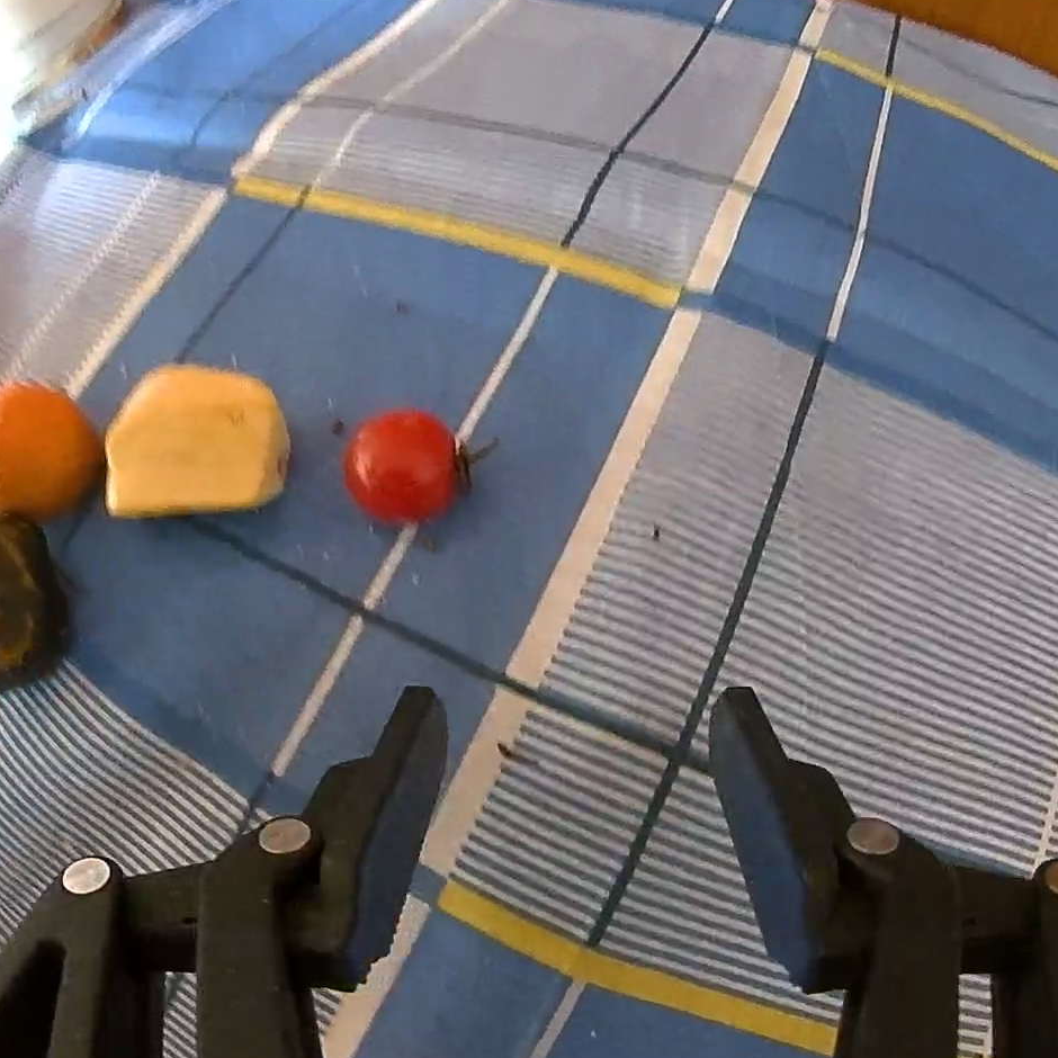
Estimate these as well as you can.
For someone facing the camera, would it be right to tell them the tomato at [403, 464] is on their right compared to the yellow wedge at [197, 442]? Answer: no
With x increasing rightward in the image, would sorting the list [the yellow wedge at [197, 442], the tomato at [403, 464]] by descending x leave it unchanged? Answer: no
